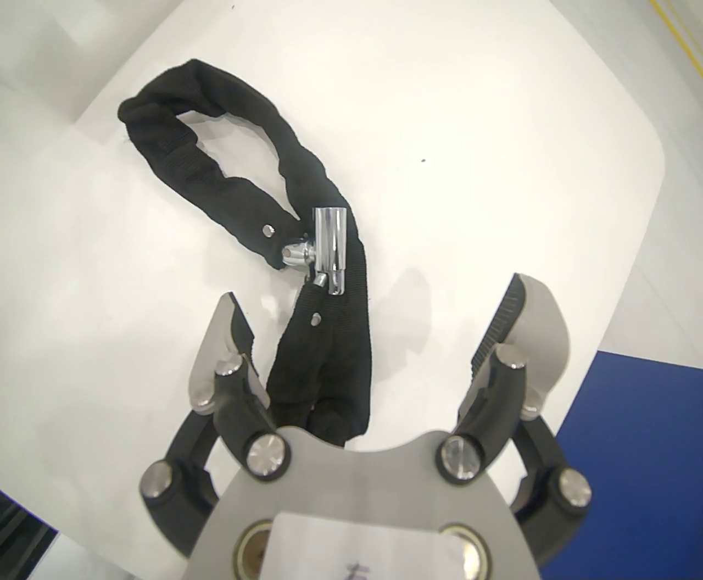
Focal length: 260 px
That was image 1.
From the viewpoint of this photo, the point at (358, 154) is 18.3 centimeters away.
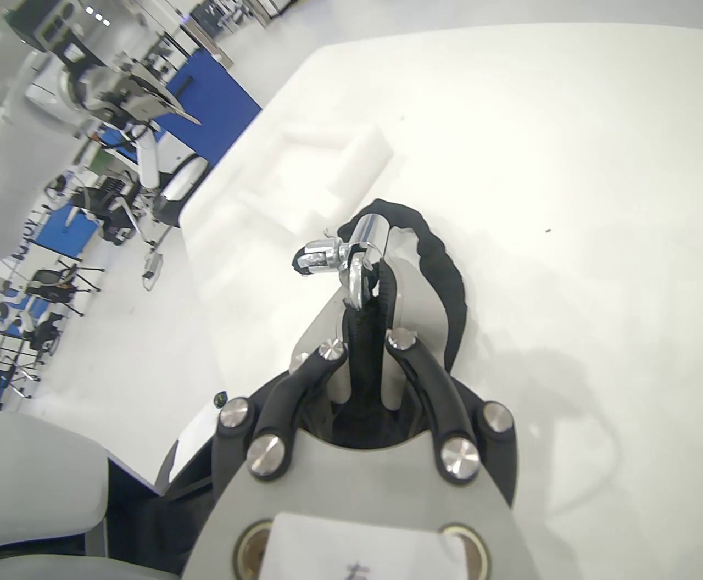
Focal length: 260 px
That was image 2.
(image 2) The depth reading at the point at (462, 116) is 28.9 centimeters.
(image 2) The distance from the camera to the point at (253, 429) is 6.7 centimeters.
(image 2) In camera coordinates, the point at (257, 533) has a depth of 4.5 centimeters.
